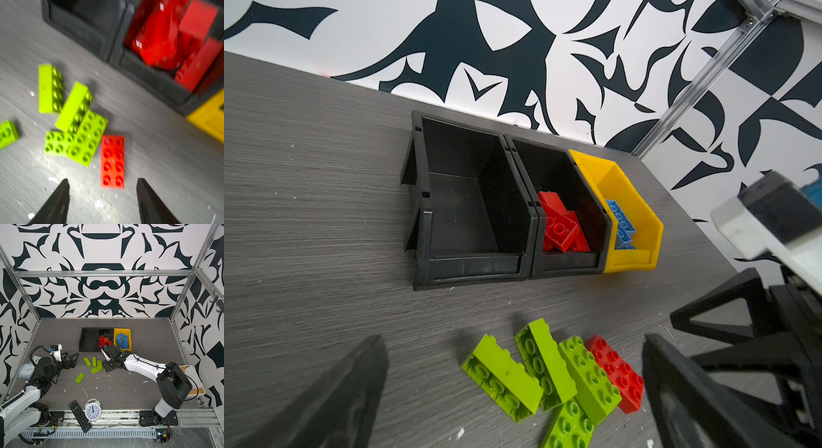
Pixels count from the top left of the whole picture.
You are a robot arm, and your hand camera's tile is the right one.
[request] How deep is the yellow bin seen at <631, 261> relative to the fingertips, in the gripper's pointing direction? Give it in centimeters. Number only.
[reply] 24.4
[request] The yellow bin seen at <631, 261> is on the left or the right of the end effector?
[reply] right
